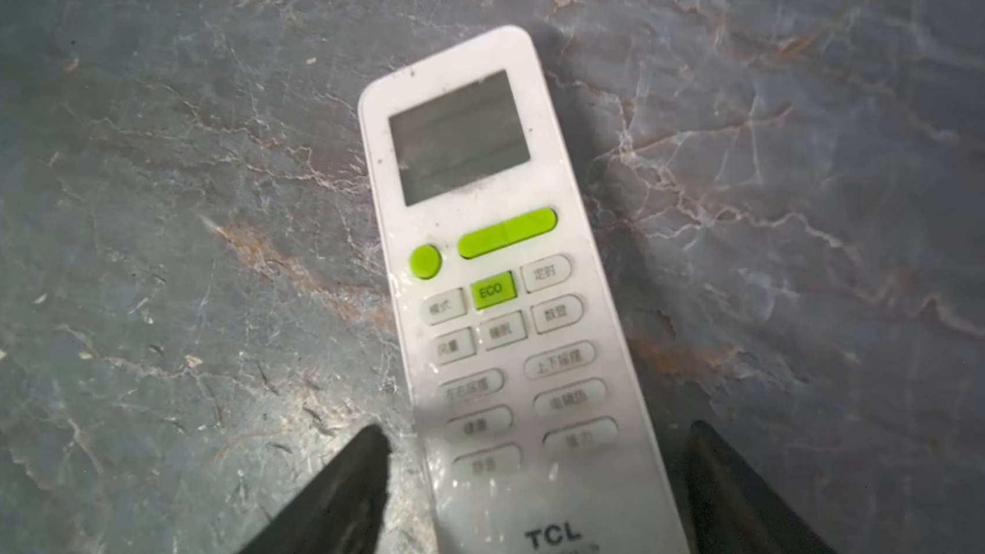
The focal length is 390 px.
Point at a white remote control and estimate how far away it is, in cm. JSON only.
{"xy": [554, 510], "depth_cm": 8.5}
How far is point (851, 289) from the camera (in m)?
0.098
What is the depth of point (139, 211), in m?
0.147
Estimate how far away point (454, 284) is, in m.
0.100
